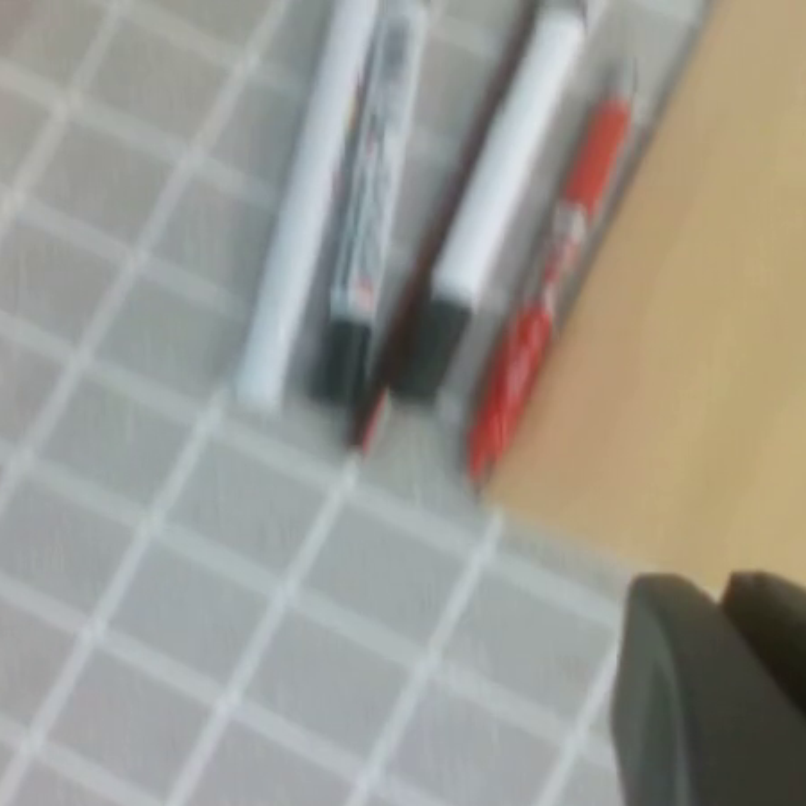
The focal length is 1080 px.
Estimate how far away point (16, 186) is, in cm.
36.1
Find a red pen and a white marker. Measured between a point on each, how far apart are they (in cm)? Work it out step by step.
Red pen: at (519, 358), depth ≈ 32.9 cm
White marker: at (311, 188), depth ≈ 34.1 cm
Offset in the image plane ≈ 8.3 cm
Depth offset = 34.1 - 32.9 = 1.2 cm
Total distance = √(offset in the image plane² + depth offset²) = √(8.3² + 1.2²) = 8.4 cm
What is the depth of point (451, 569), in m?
0.330
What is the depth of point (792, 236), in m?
0.328
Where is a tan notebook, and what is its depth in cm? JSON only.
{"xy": [697, 438], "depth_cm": 32.1}
